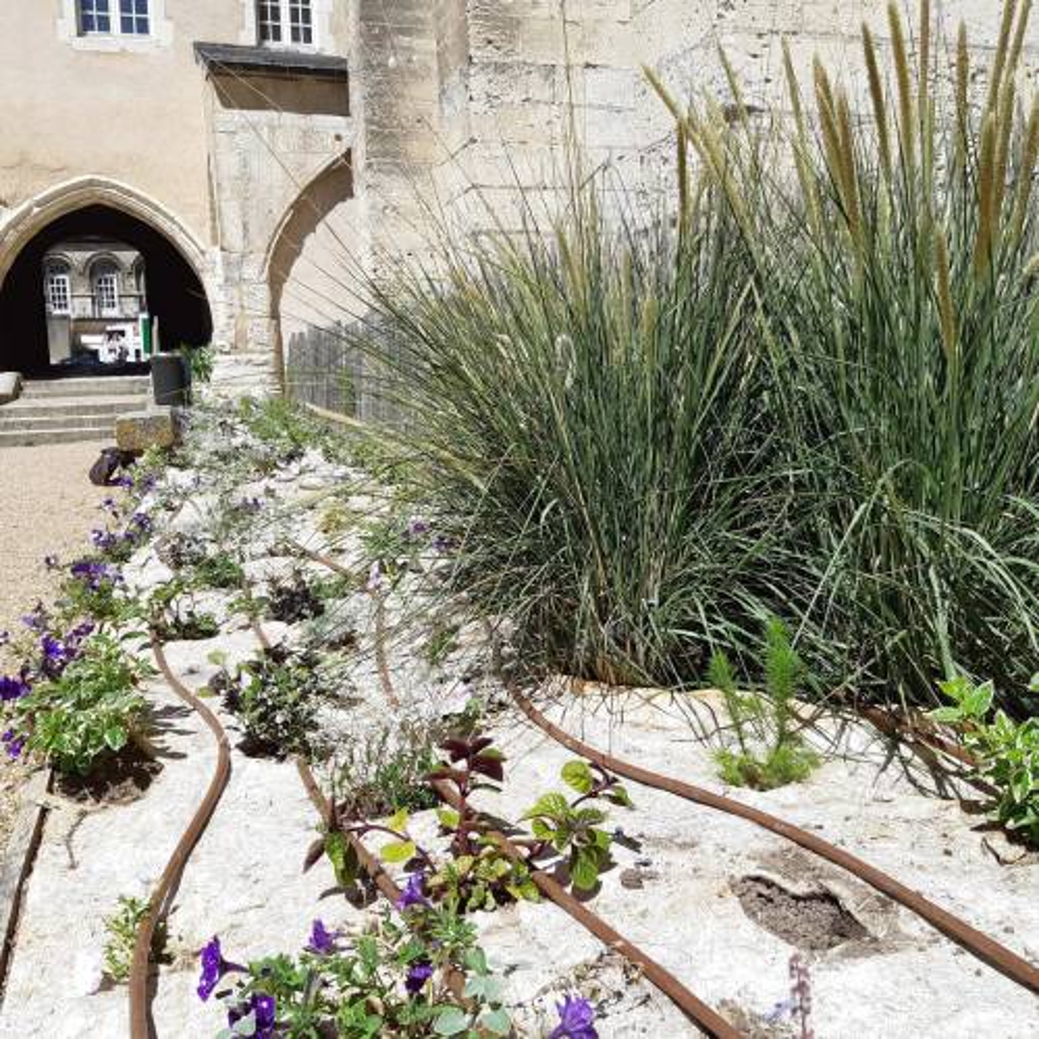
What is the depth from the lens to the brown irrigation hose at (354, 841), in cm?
166.2
